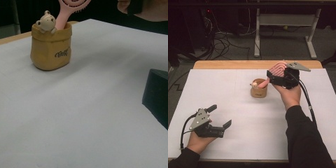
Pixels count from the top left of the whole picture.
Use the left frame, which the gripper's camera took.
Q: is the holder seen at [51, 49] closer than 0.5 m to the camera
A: yes
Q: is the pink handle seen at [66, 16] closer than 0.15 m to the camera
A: no
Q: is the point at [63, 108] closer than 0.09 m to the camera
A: no
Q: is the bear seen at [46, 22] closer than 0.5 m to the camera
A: yes
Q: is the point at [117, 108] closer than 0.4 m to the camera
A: yes
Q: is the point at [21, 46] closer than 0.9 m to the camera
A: yes
